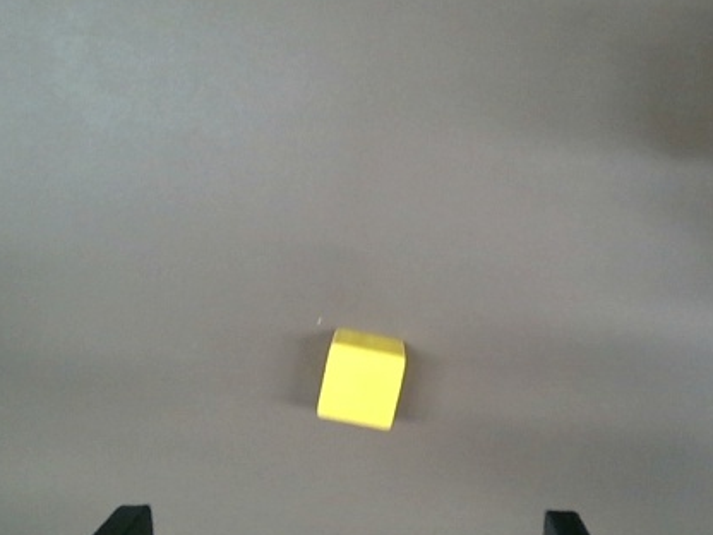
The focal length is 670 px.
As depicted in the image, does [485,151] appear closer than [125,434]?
Yes

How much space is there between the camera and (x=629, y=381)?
466 mm

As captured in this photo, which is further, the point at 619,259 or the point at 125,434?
the point at 125,434

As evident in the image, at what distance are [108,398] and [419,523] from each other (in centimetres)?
24.4

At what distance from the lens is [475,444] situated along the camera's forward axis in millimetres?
478

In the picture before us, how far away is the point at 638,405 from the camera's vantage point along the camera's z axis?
18.42 inches

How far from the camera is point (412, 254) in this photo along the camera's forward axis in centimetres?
46.3

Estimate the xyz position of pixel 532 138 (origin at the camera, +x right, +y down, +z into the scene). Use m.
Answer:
(0.120, -0.088, 0.449)

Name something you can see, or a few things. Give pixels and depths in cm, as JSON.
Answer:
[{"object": "yellow block", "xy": [360, 379], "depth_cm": 42.2}]

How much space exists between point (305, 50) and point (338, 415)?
242 mm

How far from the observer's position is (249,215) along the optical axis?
0.465 m

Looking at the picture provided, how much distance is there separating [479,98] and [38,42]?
297 millimetres

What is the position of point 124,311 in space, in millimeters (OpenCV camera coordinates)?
(-163, 31, 478)

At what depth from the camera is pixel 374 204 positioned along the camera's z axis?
18.12 inches

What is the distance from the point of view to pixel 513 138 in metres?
0.450

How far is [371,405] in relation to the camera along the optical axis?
423 millimetres

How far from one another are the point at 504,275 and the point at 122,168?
0.898 ft
